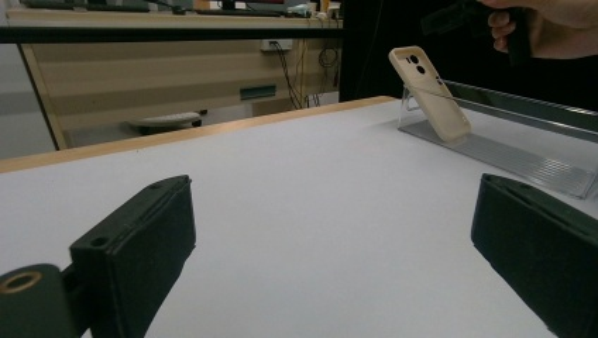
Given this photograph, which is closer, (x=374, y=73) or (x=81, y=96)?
(x=81, y=96)

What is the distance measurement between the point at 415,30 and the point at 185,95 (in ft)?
3.37

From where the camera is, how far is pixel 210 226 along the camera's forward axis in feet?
0.86

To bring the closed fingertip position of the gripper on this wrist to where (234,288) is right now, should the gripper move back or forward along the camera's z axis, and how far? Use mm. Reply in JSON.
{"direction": "forward", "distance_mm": 92}

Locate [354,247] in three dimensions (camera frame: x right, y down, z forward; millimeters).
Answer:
(45, 63, 248)

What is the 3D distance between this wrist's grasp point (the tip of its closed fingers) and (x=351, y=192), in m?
0.21

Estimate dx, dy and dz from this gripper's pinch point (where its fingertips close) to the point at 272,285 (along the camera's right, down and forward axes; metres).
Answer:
(-0.028, 0.072, 0.096)

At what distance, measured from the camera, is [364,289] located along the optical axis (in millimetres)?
210

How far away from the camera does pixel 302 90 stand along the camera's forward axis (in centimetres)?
176.1

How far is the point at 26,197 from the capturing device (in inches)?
11.29

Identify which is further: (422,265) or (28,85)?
(28,85)

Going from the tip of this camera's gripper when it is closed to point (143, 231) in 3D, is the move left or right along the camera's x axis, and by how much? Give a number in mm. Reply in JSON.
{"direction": "left", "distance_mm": 45}

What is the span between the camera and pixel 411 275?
223 mm

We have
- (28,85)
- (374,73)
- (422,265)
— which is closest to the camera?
(422,265)

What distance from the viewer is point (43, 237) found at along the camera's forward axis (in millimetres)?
241

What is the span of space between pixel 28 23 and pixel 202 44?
0.58m

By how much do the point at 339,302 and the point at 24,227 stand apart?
26.1 centimetres

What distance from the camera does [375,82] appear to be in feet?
4.74

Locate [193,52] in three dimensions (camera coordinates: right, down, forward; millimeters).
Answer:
(-468, -516, 1352)

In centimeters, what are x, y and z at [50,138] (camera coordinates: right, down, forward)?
(-95.6, -11.7, 116.3)

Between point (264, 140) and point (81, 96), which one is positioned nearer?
point (264, 140)

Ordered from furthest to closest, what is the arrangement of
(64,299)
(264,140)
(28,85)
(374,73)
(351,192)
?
(374,73) → (28,85) → (264,140) → (351,192) → (64,299)

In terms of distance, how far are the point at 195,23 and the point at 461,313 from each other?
54.59 inches

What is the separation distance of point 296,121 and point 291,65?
123.4 centimetres

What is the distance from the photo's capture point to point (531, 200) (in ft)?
0.24

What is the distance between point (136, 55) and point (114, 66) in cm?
9.3

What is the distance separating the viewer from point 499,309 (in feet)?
0.65
